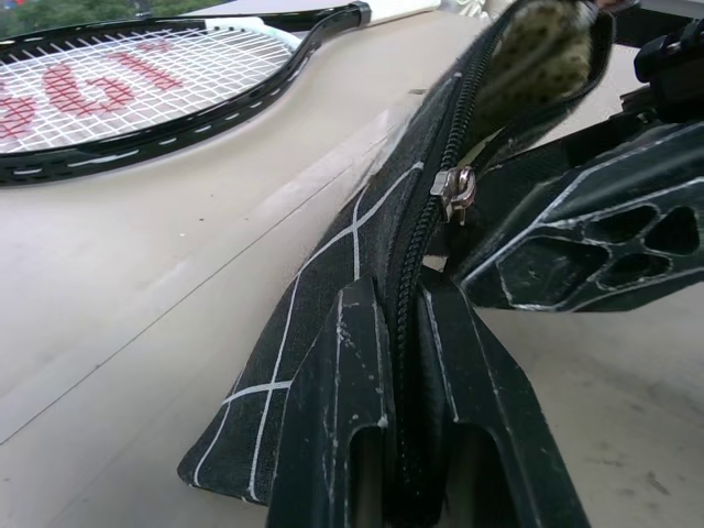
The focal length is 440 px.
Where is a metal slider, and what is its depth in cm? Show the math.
Pixel: (455, 184)
Endpoints: (449, 220), (456, 167)
Size in the image = sqrt((456 - 449)**2 + (220 - 167)**2) = 53 px
True size ~ 1.0 cm
Distance from the camera = focal length * true size / size in the image = 440 * 1.0 / 53 = 8.3 cm
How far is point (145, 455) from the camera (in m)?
0.149
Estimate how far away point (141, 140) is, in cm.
26.3
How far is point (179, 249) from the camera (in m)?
0.225
